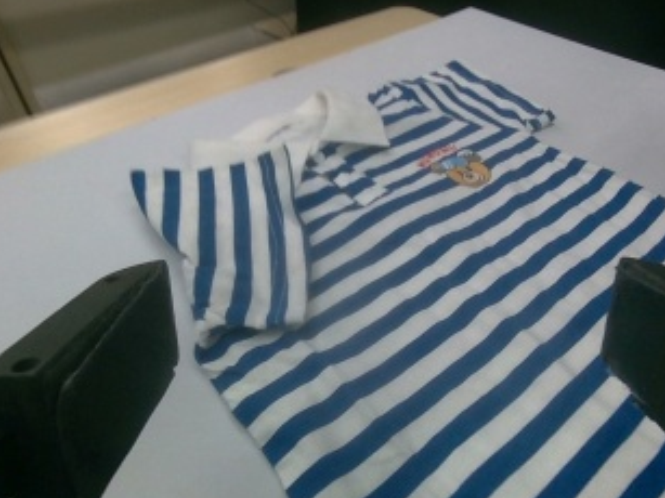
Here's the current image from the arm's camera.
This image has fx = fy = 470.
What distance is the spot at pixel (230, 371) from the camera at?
It's roughly 19.8 centimetres from the lens.

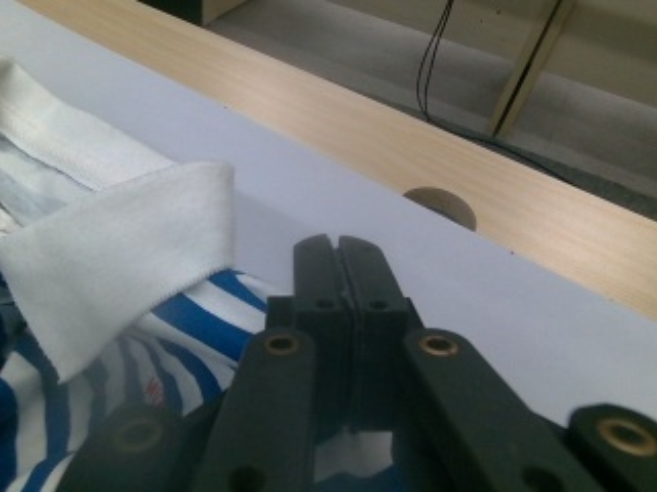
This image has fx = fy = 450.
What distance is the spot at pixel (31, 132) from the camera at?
It's roughly 13.7 centimetres from the lens.

